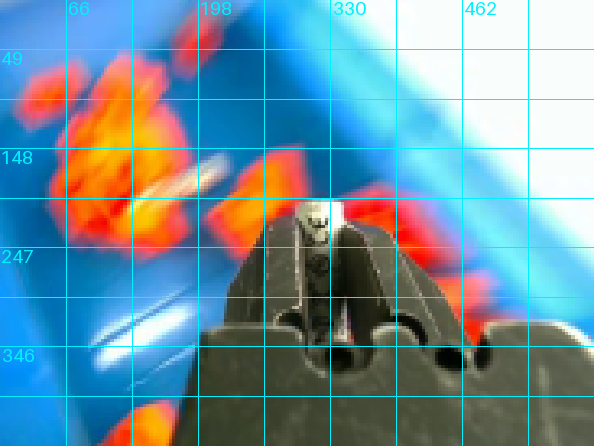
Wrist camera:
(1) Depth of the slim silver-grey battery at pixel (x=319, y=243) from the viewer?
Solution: about 9.4 cm
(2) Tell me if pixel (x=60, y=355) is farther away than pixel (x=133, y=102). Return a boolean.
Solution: false
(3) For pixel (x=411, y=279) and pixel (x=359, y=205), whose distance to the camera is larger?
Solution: pixel (x=359, y=205)
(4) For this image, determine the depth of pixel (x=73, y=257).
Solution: about 18.8 cm
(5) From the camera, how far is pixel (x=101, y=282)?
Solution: about 18.5 cm
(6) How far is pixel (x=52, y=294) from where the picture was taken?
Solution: about 18.2 cm
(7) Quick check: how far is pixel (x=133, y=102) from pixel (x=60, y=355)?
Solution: about 14.1 cm
